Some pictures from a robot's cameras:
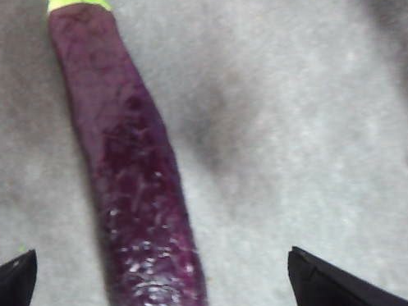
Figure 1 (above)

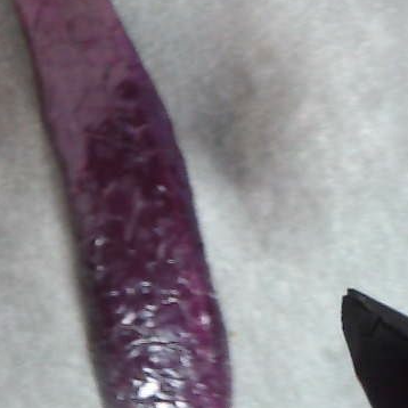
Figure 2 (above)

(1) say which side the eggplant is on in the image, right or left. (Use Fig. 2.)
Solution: Left
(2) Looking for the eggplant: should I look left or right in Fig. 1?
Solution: Left
